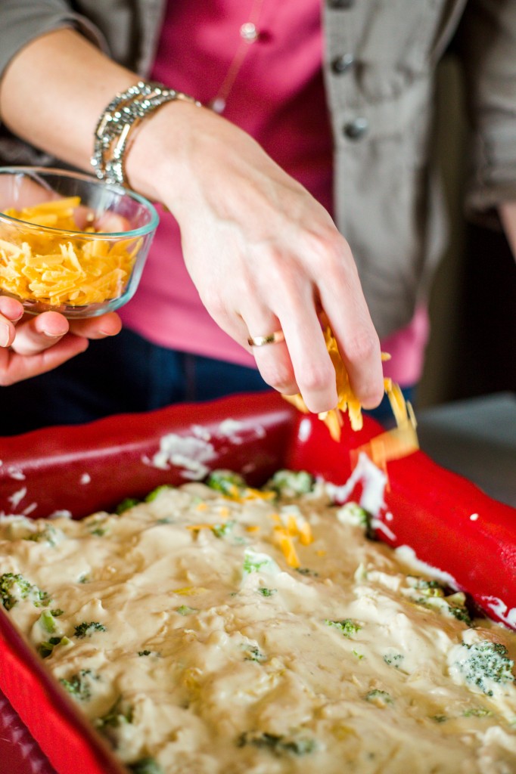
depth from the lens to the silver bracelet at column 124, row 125 Maybe 61.0 centimeters.
